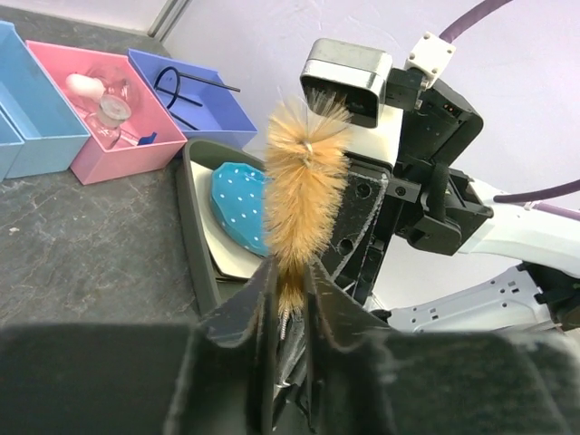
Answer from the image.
(1) What's the depth of the spot at pixel (46,203) in this frame?
(A) 0.728 m
(B) 0.408 m
(C) 1.299 m
(D) 2.319 m
Solution: (B)
(2) Report the depth value at the spot at pixel (470,241).
(A) 0.690 m
(B) 0.320 m
(C) 0.148 m
Solution: (B)
(3) Using depth, how far is the spot at pixel (470,241) from the spot at pixel (46,203)?
(A) 0.457 m
(B) 0.686 m
Solution: (A)
(4) What distance is the spot at pixel (311,289) from the camera at?
(A) 0.059 m
(B) 0.105 m
(C) 0.185 m
Solution: (B)
(5) Which lies at a shorter distance from the camera: the spot at pixel (176,70) or the spot at pixel (15,83)?
(A) the spot at pixel (176,70)
(B) the spot at pixel (15,83)
Solution: (B)
(6) Along the viewing direction, how far away is the spot at pixel (246,74)?
(A) 0.507 m
(B) 0.796 m
Solution: (B)
